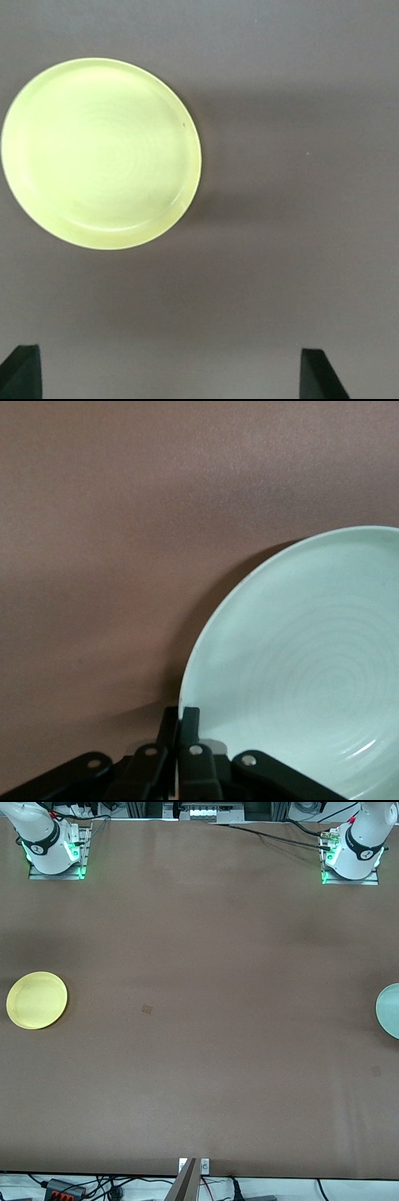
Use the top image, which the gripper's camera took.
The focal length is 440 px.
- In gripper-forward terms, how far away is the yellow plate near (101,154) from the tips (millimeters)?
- 272 mm
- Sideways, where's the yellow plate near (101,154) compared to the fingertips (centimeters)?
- left 8.4 cm
